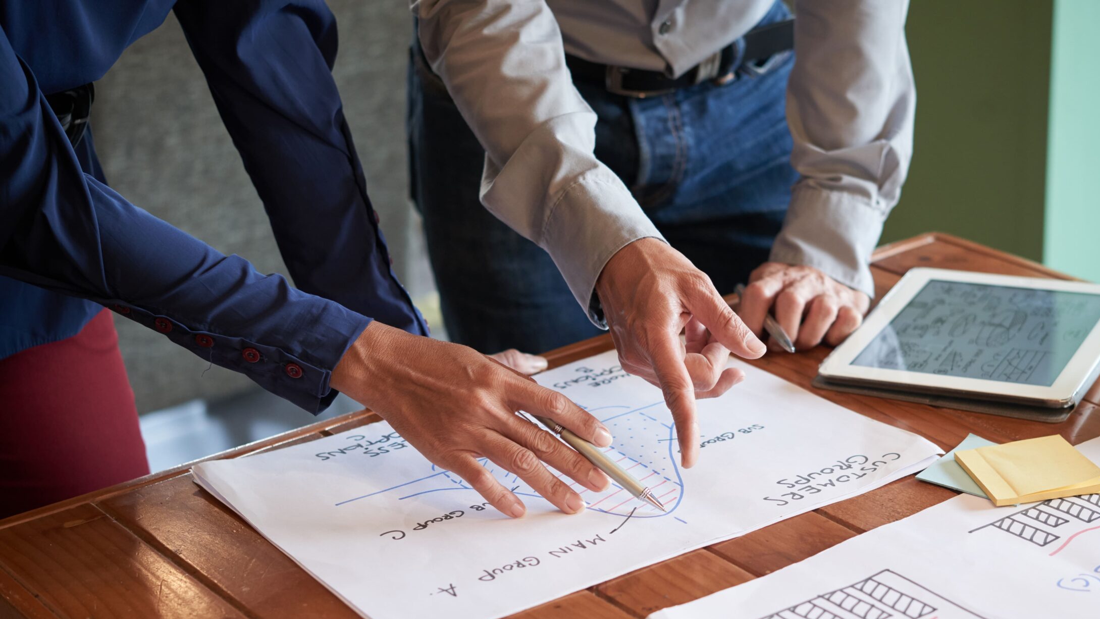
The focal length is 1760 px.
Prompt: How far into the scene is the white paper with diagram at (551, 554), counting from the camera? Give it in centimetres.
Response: approx. 120.2 centimetres

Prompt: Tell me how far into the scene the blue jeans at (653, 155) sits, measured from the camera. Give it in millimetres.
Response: approx. 1699 millimetres

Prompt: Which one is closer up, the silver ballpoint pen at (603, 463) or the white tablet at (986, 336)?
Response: the silver ballpoint pen

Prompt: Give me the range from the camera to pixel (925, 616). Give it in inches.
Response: approx. 43.8 inches

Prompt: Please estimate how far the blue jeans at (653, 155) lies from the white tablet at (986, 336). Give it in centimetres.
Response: approx. 40.3 centimetres

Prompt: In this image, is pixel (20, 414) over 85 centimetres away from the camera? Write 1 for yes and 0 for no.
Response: 1

